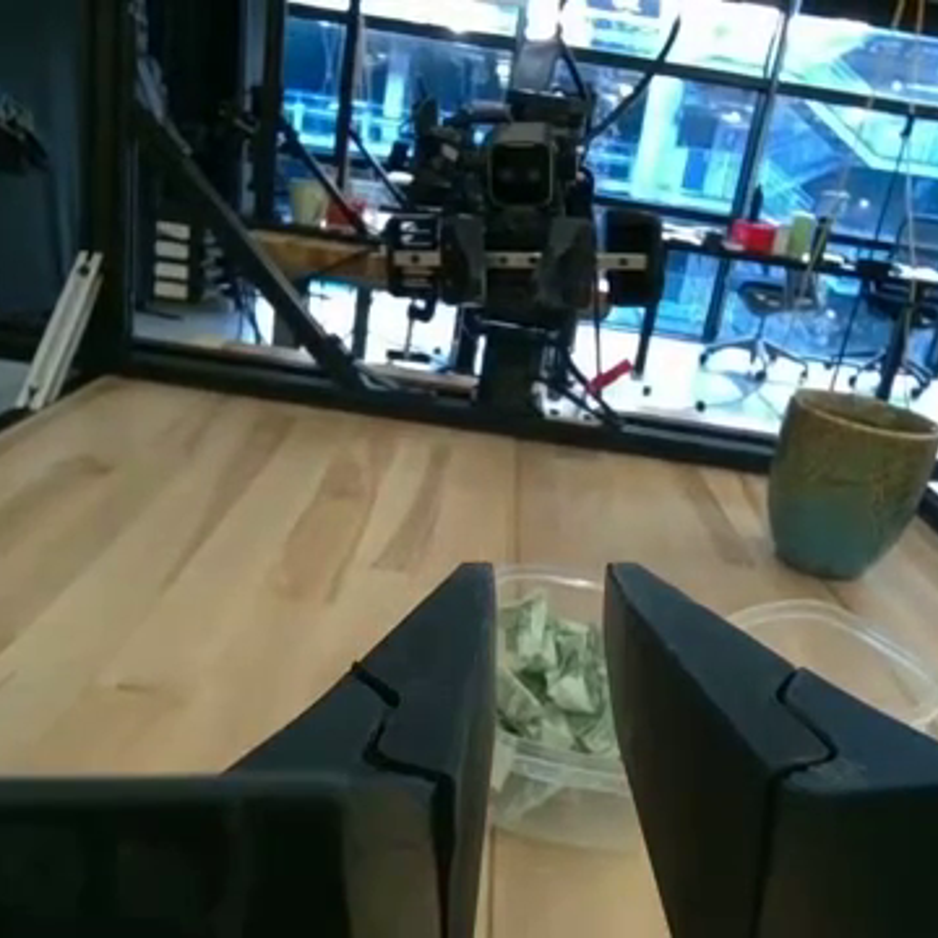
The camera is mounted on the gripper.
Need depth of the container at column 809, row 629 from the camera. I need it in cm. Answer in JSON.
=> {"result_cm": 50.2}
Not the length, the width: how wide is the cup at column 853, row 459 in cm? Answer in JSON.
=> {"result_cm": 9.4}
